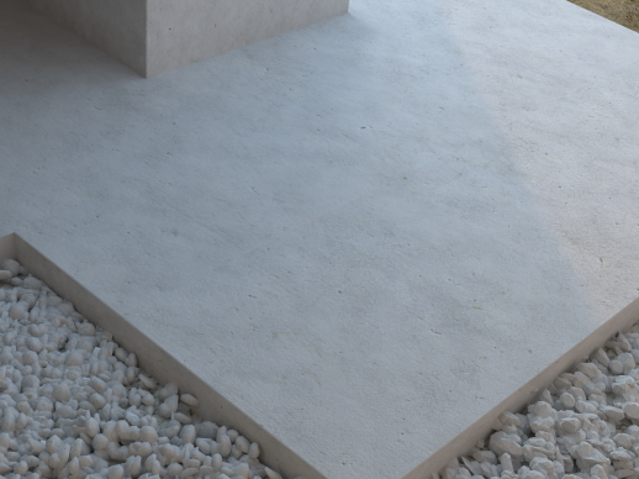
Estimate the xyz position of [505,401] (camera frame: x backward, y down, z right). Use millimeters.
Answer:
(-2463, 372, 426)

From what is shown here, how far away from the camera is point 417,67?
12.4ft

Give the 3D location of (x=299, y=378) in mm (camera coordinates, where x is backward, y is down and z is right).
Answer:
(-2445, 313, -46)

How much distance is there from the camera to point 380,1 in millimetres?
4205

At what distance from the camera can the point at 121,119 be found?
3.29m

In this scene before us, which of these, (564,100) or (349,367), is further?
(564,100)

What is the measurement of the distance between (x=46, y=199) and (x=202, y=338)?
0.68m

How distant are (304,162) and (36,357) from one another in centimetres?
104

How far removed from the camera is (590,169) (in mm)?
3352

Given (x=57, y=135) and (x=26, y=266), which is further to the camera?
(x=57, y=135)

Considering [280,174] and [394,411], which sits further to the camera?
[280,174]

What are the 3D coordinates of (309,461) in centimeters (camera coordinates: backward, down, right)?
(-224, 46, -2)

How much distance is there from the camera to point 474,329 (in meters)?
2.65

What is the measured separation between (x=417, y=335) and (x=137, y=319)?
2.18ft

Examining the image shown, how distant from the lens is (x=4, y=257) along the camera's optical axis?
279cm

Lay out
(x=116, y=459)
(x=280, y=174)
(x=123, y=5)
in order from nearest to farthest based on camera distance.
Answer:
(x=116, y=459)
(x=280, y=174)
(x=123, y=5)

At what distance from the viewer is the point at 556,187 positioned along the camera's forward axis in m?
3.25

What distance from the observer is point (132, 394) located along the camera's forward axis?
2472 millimetres

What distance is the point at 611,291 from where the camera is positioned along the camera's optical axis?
284 centimetres

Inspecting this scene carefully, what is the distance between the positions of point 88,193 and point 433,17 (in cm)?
173

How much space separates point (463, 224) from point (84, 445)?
1.24 m

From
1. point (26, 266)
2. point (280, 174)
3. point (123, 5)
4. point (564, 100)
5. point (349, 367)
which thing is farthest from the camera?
point (564, 100)

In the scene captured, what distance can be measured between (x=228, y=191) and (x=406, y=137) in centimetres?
65
